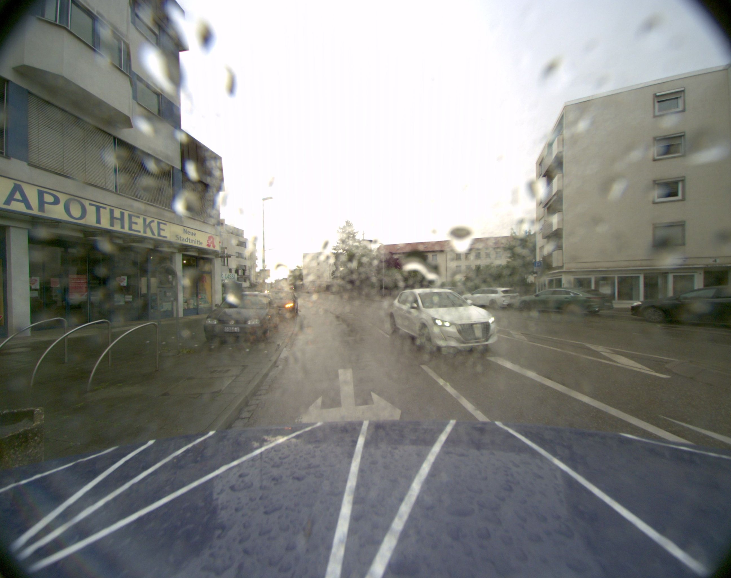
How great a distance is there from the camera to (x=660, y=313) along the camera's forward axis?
1025cm

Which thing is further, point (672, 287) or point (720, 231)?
point (672, 287)

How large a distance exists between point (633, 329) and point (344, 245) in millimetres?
52581

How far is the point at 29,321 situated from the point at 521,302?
21079mm

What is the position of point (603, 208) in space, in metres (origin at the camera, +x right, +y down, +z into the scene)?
(16.03, -5.64, 17.41)

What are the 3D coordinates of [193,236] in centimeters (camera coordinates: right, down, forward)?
(-854, -271, 1263)

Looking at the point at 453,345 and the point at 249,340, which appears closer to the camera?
the point at 453,345

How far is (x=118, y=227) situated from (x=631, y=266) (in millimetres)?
27611

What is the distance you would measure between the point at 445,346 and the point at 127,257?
1523 centimetres

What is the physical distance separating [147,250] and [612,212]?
87.3 ft

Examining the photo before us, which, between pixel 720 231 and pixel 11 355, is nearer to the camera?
pixel 11 355

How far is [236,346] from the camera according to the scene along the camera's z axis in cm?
746

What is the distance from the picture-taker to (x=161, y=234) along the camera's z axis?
11.0 meters

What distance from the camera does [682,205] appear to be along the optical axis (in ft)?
52.3

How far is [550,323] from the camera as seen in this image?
35.9 ft

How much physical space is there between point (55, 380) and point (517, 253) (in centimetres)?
3814

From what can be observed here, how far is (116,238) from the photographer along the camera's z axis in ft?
30.6

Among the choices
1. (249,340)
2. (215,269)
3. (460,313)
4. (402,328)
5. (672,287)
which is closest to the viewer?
(460,313)

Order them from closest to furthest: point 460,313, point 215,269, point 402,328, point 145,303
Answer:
point 460,313 → point 402,328 → point 145,303 → point 215,269

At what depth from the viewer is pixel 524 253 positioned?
3237cm

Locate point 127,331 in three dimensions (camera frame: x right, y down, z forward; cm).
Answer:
(-854, 142, 915)

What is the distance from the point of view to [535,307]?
15113 mm

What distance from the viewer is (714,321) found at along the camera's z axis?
29.6 feet
